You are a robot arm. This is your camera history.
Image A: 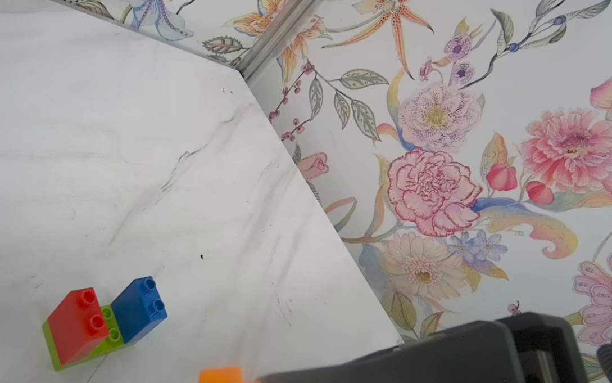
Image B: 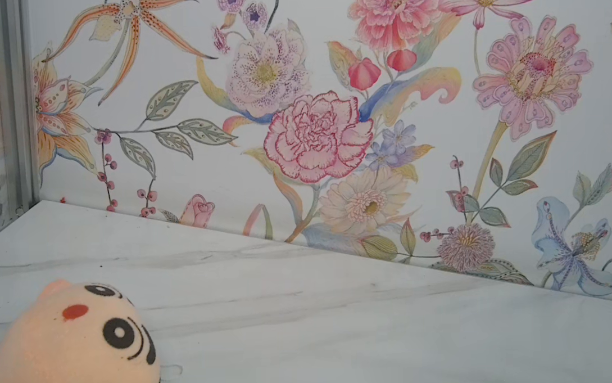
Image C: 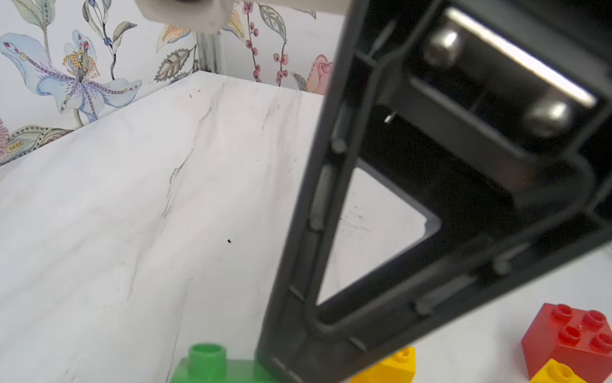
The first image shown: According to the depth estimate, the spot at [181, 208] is 40.3 centimeters from the camera.
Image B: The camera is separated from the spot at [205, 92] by 54.3 centimeters.
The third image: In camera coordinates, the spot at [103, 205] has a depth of 38.8 centimeters.
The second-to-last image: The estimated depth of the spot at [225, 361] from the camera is 33.8 centimeters.
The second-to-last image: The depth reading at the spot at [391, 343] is 43.5 centimeters.
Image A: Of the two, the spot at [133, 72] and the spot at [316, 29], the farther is the spot at [316, 29].
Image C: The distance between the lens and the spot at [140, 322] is 27.1 centimeters.
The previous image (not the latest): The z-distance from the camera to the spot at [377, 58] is 56.9 centimeters.
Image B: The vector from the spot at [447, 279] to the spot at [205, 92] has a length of 45.0 centimeters.
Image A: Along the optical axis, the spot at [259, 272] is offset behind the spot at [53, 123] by 11.9 centimeters.
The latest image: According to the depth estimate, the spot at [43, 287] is 29.2 centimeters from the camera.
